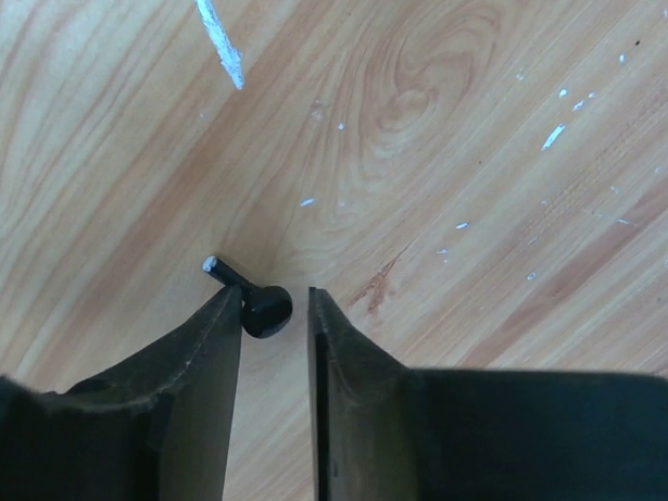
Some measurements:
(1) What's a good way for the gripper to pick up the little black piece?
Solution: Pinch it gently between both fingertips.
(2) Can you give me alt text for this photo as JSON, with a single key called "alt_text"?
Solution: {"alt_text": "Dark gripper fingers beside a small black round-headed piece on a scuffed wood-grain surface"}
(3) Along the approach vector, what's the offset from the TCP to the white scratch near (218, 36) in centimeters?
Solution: 3.2cm
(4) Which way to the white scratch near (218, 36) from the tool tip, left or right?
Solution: left
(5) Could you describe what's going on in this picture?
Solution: Two dark gripper fingers reach in from the bottom of the view over a wood-grain surface. A small black piece with a rounded head and a thin stem lies by the tip of the left finger. The surface is marked with pale scratches and flecks.
